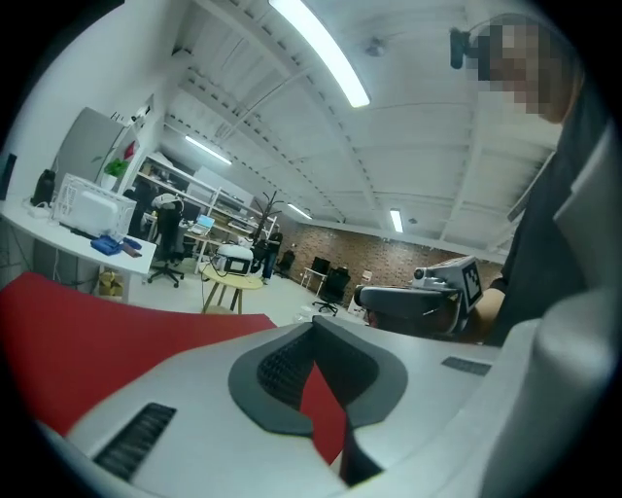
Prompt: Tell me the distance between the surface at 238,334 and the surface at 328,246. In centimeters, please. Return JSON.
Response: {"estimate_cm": 497}

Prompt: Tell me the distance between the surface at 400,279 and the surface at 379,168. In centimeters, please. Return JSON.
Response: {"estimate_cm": 316}

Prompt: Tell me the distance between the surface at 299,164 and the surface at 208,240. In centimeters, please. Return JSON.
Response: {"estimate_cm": 248}

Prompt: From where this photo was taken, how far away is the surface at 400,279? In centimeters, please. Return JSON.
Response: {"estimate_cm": 386}

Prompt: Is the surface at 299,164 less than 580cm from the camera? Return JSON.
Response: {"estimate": true}

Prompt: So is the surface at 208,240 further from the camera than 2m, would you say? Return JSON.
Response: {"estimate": true}

